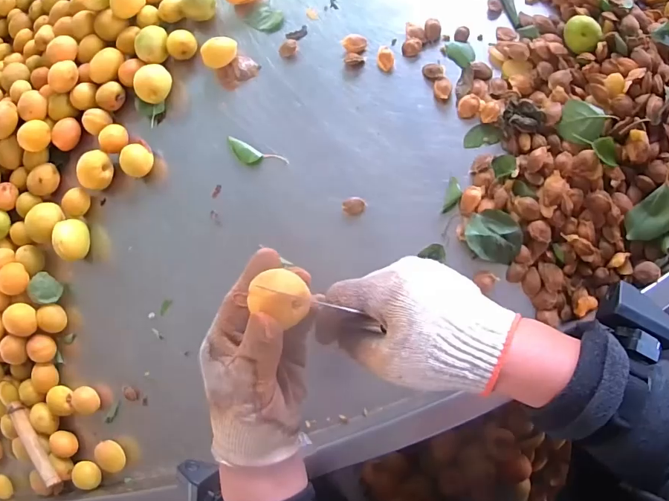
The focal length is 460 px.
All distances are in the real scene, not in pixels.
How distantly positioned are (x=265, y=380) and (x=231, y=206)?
23.7 cm

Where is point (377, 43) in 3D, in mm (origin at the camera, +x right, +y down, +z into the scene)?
(48, -217, 445)

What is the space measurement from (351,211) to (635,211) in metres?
0.273

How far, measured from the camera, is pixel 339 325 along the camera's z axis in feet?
0.967

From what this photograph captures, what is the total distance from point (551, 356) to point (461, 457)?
1.240ft

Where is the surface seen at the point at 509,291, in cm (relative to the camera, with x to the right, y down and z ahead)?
(16.0, 3.9, 39.7)

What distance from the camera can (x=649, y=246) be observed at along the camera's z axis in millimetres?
351

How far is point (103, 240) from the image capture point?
19.22 inches

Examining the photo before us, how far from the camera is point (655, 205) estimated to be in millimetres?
345

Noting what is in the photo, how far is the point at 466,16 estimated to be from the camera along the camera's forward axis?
0.439 metres

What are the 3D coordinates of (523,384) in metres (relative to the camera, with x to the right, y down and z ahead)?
(0.114, 0.082, 0.250)

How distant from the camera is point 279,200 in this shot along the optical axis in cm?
45.2

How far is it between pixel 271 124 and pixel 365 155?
10.4cm

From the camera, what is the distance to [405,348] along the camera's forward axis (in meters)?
0.264

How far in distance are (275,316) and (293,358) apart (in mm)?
69

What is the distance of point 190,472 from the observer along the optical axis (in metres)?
0.323

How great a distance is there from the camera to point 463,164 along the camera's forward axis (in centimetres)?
41.7
